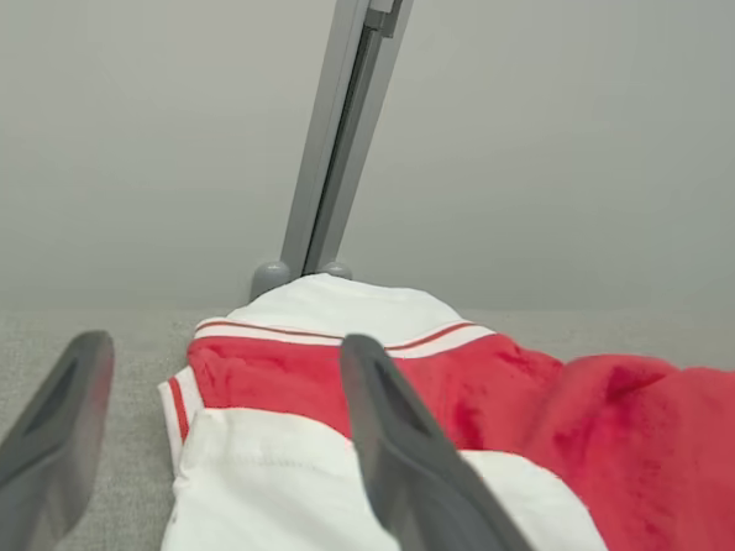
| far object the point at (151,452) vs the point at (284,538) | The point at (151,452). |
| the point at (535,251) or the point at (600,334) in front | The point at (600,334). |
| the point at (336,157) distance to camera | 24 inches. |
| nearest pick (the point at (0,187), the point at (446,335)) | The point at (446,335). |
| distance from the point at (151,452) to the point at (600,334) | 12 inches. |
